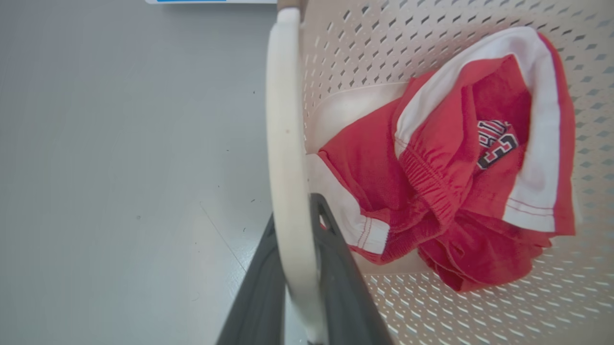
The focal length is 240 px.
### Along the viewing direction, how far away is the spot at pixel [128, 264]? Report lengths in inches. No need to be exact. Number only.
9

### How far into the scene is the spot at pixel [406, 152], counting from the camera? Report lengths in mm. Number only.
165

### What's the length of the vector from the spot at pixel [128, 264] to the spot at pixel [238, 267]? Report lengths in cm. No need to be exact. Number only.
11

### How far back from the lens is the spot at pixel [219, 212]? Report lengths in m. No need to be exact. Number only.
0.24

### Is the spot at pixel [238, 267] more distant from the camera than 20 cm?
Yes

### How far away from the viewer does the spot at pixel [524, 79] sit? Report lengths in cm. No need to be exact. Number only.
17

